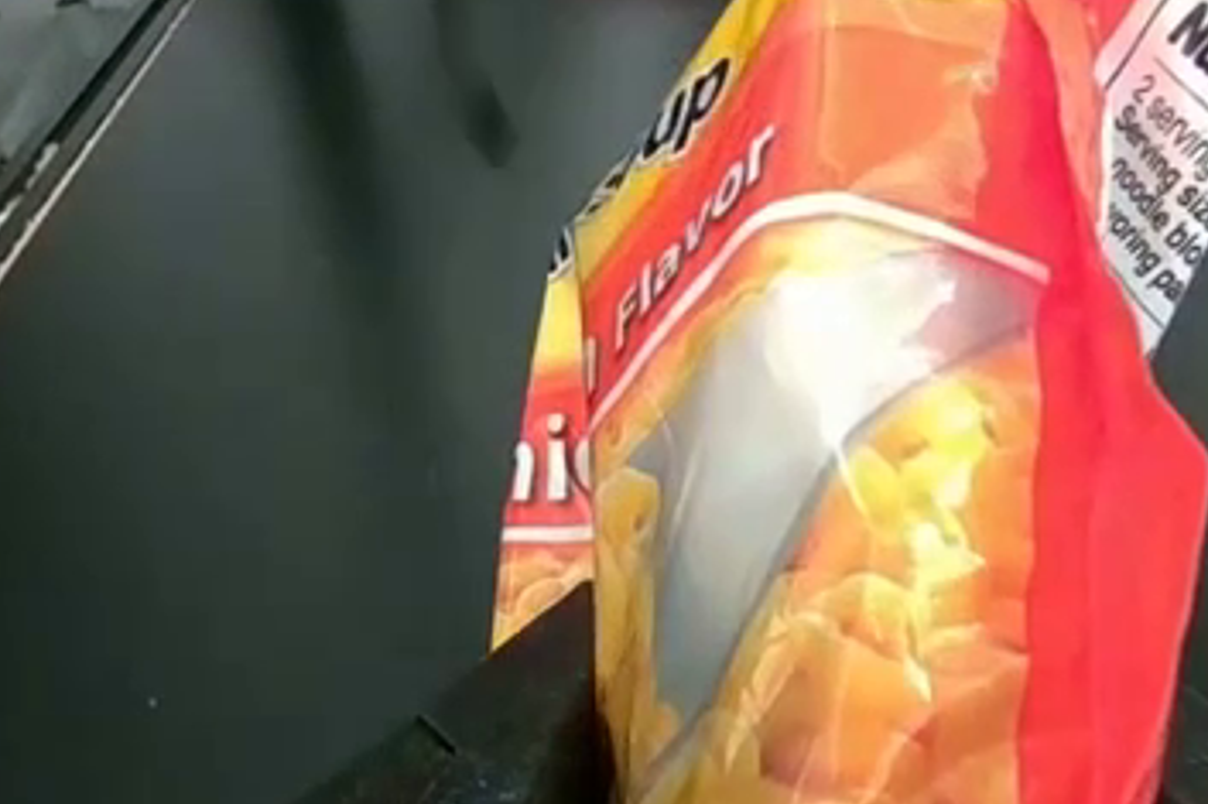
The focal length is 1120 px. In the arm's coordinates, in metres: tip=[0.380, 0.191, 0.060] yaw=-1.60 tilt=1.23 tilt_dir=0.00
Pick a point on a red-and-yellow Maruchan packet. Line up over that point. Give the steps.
Red-and-yellow Maruchan packet: pixel (898, 227)
Where the gripper would land: (814, 648)
Error right in the image ≈ 0.007 m
Error up in the image ≈ -0.003 m
Image right, in the arm's axes = (cos(yaw), sin(yaw)) = (cos(-1.60), sin(-1.60)) = (-0.029, -1.000)
Image up, in the arm's axes = (-sin(yaw), cos(yaw)) = (1.000, -0.029)
Move = error right × image right + error up × image up = 0.007 × (-0.029, -1.000) + (-0.003) × (1.000, -0.029) = (-0.003, -0.007) m
Target = tip + move = (0.380, 0.191) + (-0.003, -0.007) = (0.377, 0.184) m
Distance to move = √((-0.003)² + (-0.007)²) = 0.008 m
Already lined up (within 0.02 m)? 0.008 < 0.02, so yes
